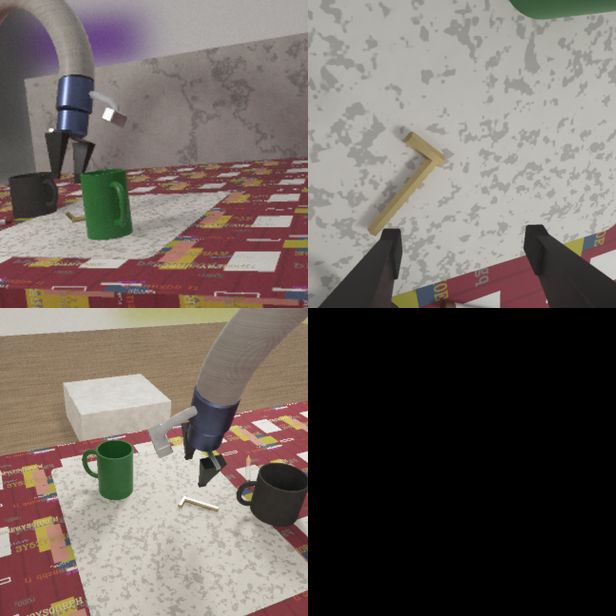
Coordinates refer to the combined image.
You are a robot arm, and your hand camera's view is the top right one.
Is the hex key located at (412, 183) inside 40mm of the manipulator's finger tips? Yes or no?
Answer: no
